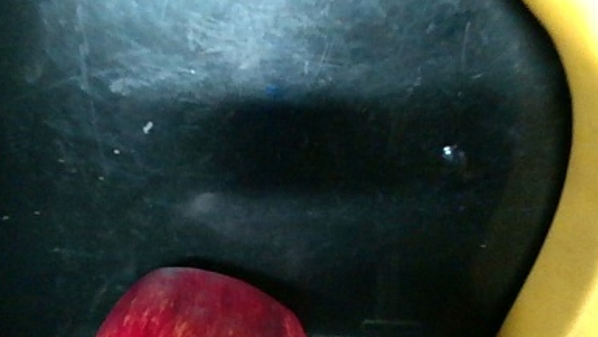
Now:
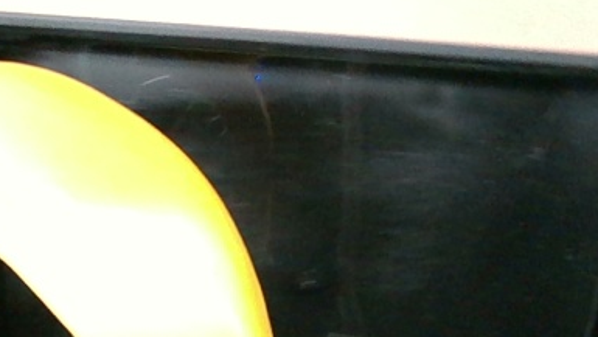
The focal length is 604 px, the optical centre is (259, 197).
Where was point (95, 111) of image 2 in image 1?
moved
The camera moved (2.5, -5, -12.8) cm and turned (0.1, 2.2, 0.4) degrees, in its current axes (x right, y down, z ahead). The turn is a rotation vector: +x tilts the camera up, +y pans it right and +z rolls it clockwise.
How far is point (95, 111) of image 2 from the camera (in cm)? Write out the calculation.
In image 1: it moved, so can't triangulate
Depth by eye: about 10.2 cm
